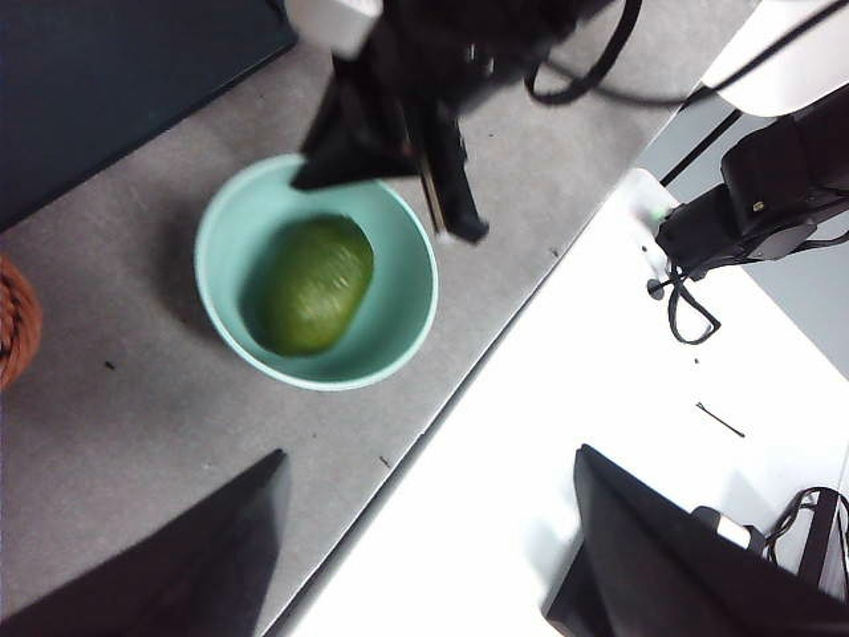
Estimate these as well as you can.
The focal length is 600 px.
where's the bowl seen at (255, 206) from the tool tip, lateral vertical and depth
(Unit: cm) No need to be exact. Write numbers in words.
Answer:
Ten centimetres left, two centimetres up, twenty-one centimetres forward
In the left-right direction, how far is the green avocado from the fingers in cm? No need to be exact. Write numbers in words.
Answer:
Six centimetres left
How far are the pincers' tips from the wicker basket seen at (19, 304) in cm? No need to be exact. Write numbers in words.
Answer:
Twenty-two centimetres
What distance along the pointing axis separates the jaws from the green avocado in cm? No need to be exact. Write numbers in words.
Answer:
Twenty-one centimetres
